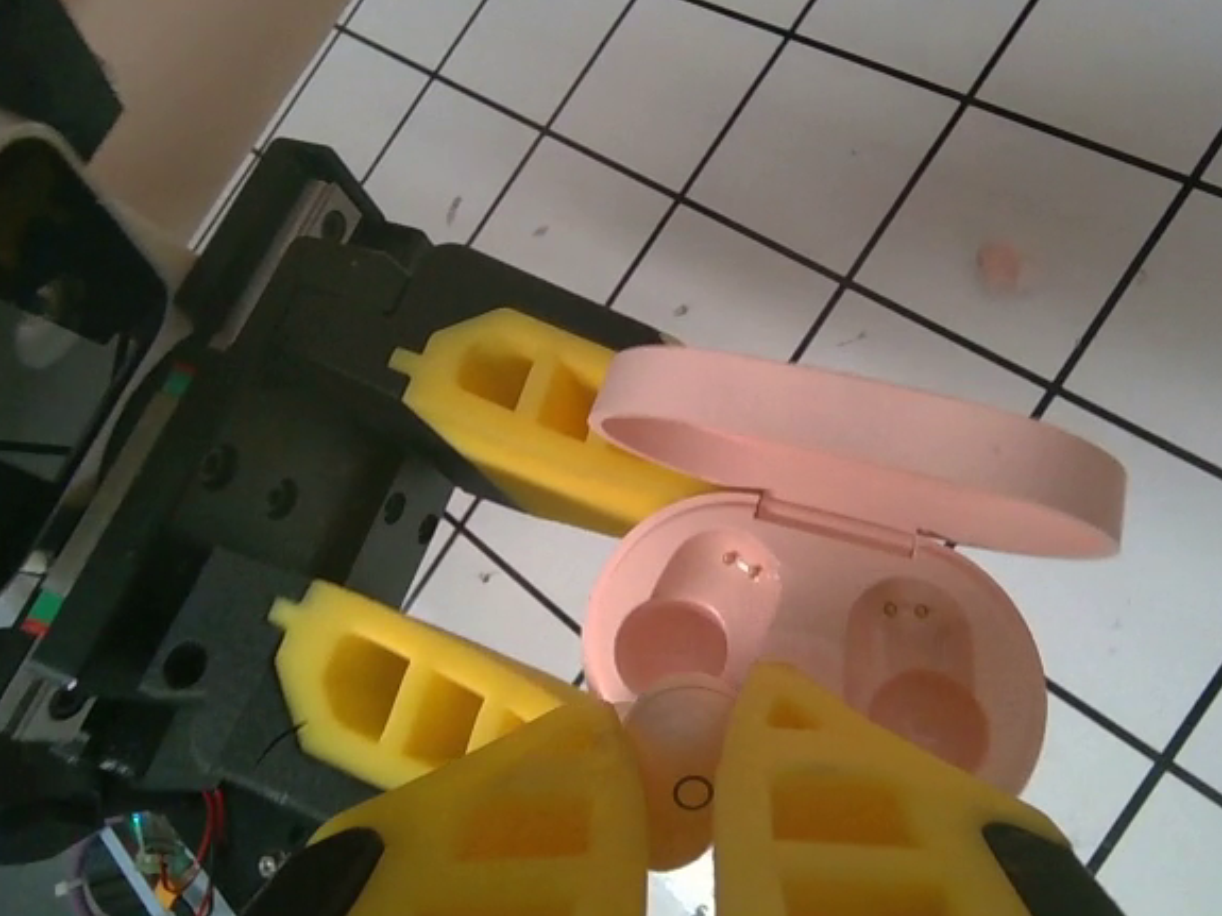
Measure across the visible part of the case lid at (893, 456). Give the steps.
Actual size ≈ 5.5 cm
Edges: (601, 388), (1120, 510)
Size in pixels = sqrt((1120 - 601)^2 + (510 - 388)^2) = 533 px
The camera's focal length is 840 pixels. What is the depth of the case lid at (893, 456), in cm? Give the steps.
Distance from the camera = focal length * actual size / size in pixels = 840 * 5.5 / 533 = 8.7 cm
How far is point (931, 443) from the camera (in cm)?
7.9
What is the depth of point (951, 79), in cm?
38.4
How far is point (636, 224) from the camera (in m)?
0.430
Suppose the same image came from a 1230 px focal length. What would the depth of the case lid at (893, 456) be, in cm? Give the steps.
Distance from the camera = focal length * actual size / size in pixels = 1230 * 5.5 / 533 = 12.7 cm
